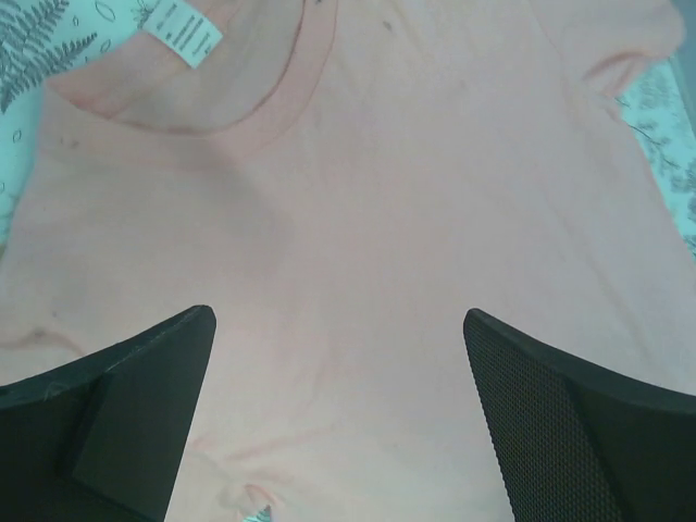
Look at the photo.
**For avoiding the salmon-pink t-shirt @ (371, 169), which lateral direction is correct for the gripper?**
left

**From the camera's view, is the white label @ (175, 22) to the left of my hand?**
yes

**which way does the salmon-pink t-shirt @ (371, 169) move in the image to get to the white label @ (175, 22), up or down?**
up

